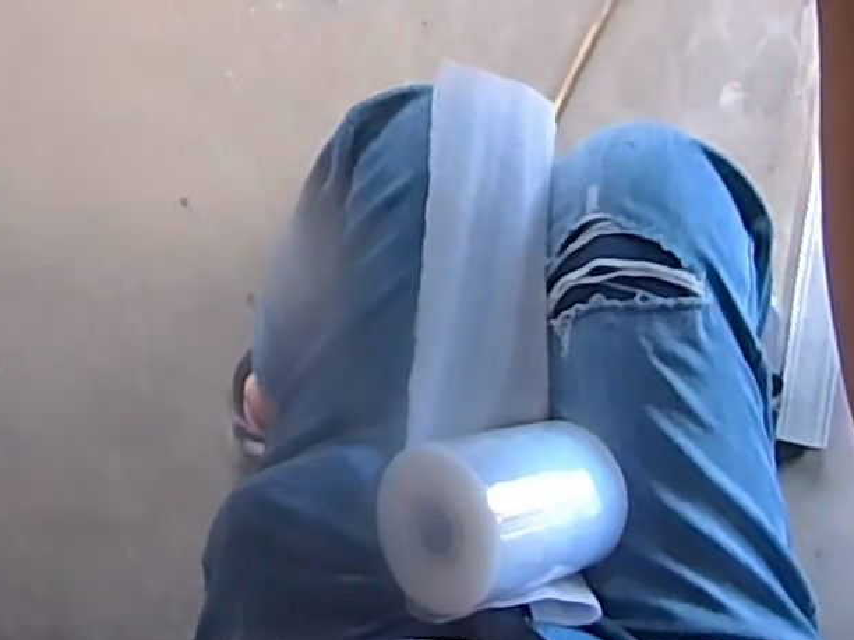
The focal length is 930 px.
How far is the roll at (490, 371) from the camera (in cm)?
46.4
